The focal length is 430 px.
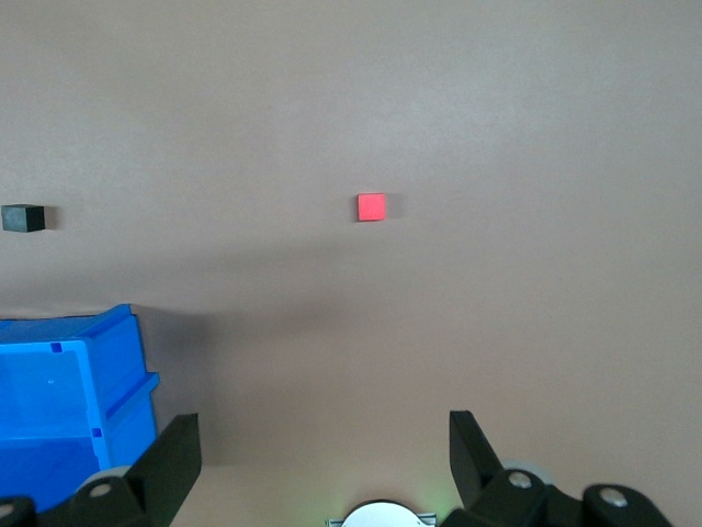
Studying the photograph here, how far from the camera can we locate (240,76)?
1.882ft

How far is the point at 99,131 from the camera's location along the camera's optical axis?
23.51 inches

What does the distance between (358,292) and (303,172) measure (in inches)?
7.48

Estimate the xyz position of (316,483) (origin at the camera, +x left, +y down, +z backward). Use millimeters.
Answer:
(62, 364, -704)

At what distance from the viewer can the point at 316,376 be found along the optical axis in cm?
66.2

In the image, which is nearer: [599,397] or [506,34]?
[506,34]

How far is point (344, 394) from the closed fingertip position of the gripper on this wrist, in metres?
0.52

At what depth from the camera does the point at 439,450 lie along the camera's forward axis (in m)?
0.68

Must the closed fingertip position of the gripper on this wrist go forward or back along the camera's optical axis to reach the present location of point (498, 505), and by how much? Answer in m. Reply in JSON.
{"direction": "back", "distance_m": 0.069}

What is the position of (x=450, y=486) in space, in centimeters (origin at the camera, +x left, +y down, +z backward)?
(-15.9, 36.5, -69.4)

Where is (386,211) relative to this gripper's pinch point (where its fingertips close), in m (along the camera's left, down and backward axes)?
(-0.057, -0.136, -0.440)

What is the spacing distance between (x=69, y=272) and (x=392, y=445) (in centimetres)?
57.1

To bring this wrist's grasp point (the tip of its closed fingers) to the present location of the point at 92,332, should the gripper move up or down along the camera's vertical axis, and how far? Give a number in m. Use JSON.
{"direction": "down", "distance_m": 0.027}

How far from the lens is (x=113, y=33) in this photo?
56.9cm

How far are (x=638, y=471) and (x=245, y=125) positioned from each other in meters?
0.81

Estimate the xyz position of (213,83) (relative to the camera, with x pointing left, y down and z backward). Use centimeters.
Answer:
(19.2, -24.8, -57.7)

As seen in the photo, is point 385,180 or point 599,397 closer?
point 385,180

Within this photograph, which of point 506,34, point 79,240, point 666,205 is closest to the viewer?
point 506,34

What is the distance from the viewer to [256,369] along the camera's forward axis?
0.66 m

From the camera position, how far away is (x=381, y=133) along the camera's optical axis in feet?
1.91

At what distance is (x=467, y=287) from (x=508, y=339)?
0.10 meters

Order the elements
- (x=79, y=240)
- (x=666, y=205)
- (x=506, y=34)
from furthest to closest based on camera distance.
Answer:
(x=79, y=240)
(x=666, y=205)
(x=506, y=34)

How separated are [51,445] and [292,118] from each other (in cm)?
64.6

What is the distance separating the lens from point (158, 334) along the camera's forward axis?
25.94 inches

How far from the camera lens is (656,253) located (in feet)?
1.97

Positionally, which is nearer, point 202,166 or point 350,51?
point 350,51

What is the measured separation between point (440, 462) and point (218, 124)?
0.62m
